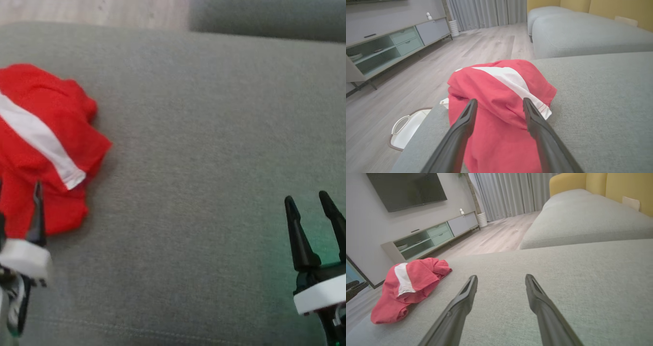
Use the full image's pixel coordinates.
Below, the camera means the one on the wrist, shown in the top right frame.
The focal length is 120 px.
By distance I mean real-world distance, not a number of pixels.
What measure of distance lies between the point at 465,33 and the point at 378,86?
2.504 meters

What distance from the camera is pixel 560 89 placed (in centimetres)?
25.1

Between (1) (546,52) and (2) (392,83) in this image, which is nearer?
(1) (546,52)

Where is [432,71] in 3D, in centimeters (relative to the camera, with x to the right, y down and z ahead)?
(-83.1, -25.2, 144.5)

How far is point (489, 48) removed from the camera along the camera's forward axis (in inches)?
70.80

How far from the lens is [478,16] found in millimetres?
3328

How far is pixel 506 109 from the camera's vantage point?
158mm

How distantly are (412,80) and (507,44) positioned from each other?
4.440ft

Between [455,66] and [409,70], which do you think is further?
[409,70]

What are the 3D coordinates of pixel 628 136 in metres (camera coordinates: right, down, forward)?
(0.183, 0.064, 0.156)

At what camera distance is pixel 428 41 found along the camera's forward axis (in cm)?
200.1

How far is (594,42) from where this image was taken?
0.533 meters

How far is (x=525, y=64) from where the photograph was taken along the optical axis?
0.196m

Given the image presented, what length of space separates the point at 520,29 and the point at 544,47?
2105 mm

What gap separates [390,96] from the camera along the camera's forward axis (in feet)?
3.704

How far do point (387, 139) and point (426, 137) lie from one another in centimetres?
77.1

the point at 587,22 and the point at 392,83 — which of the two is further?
the point at 392,83

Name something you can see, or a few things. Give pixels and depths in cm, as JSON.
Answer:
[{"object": "garment", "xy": [499, 96], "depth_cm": 15.7}, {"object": "low TV cabinet", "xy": [389, 45], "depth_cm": 146.5}]
